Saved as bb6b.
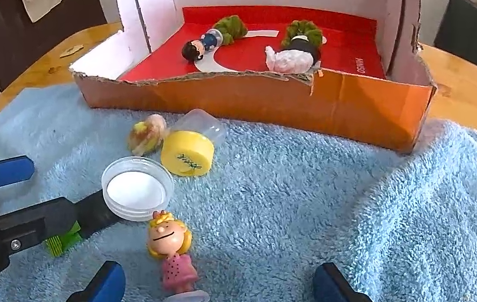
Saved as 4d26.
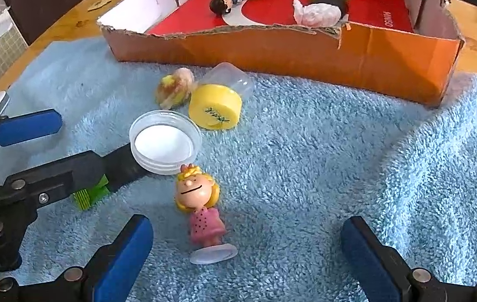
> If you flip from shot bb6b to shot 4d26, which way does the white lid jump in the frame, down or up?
Up
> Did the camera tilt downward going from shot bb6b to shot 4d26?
Yes
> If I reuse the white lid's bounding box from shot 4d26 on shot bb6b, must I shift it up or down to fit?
Down
